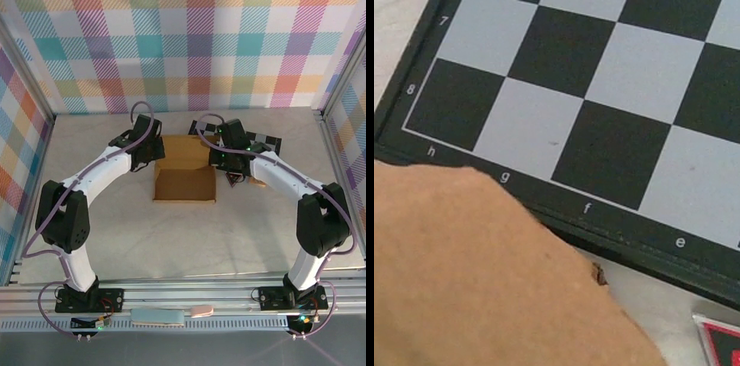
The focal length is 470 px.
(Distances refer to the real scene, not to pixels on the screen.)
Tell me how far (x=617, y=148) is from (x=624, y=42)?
0.165ft

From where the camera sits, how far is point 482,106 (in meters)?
0.221

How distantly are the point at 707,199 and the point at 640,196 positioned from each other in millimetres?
26

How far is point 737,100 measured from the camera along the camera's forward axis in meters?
0.202

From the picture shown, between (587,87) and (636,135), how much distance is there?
0.105 feet

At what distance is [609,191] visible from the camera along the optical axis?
20.1 centimetres

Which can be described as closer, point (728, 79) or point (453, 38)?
point (728, 79)

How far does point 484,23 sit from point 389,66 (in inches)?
3.39

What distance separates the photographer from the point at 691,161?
0.651 ft

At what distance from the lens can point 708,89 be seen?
205 mm

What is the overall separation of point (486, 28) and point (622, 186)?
10.4 centimetres

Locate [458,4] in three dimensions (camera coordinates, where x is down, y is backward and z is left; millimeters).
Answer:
(-91, -239, 51)

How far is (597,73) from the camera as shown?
0.216 meters

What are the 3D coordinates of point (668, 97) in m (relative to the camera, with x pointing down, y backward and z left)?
(-0.036, -0.207, -0.047)

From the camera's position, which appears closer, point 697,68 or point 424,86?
point 697,68

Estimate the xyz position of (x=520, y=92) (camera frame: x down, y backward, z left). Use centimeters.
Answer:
(-4.2, -22.0, 1.7)

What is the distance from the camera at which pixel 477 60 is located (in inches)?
9.00

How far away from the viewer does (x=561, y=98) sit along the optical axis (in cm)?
21.5

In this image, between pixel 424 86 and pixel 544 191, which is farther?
pixel 424 86

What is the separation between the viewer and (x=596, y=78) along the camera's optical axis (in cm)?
21.5

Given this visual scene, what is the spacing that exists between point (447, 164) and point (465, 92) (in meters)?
0.037
